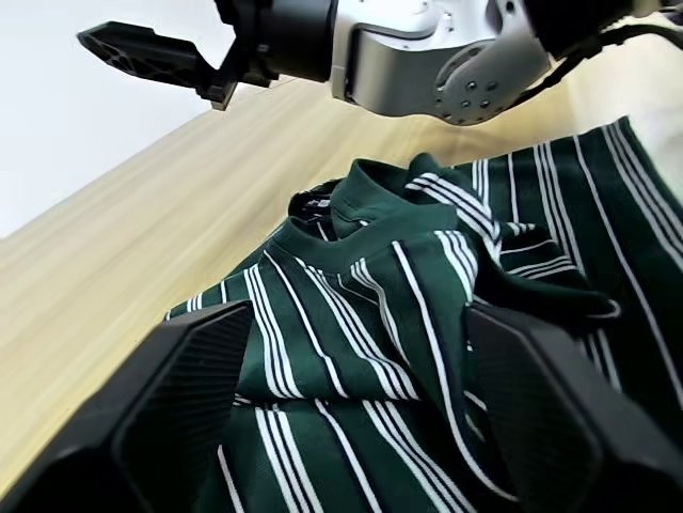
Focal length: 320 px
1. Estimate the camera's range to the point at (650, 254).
13 centimetres
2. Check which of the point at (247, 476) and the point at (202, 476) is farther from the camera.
The point at (247, 476)
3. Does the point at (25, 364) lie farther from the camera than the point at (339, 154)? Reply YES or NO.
NO
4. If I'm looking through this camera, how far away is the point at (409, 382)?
11 centimetres
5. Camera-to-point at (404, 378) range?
11 centimetres
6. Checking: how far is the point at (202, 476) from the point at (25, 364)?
28 centimetres
